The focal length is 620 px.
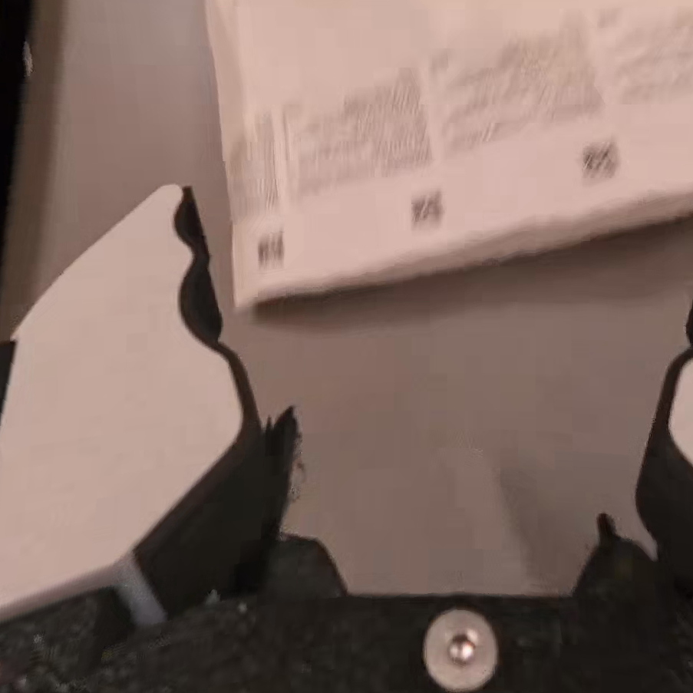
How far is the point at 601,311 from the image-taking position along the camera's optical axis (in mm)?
203

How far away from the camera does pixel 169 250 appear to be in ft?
0.35

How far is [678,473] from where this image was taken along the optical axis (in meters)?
0.07

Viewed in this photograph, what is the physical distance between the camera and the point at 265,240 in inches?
8.79

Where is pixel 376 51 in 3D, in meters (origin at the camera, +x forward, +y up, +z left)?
(0.211, 0.108, -0.010)

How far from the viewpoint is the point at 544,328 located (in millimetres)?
210

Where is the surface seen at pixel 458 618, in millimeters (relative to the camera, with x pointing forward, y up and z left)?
(57, -22, -10)

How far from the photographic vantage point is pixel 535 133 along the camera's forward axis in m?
0.18

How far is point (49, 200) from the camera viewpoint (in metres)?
0.28

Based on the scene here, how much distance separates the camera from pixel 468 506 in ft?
0.72

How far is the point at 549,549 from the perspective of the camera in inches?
8.23

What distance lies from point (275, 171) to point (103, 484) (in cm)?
16.7

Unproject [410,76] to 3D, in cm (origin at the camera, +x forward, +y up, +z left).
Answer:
(20.3, 9.6, -2.2)
